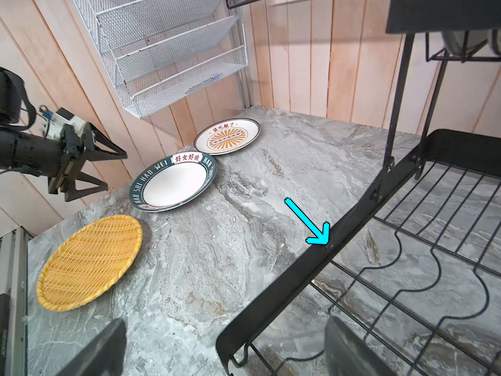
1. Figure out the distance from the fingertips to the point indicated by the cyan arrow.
approx. 0.186 m
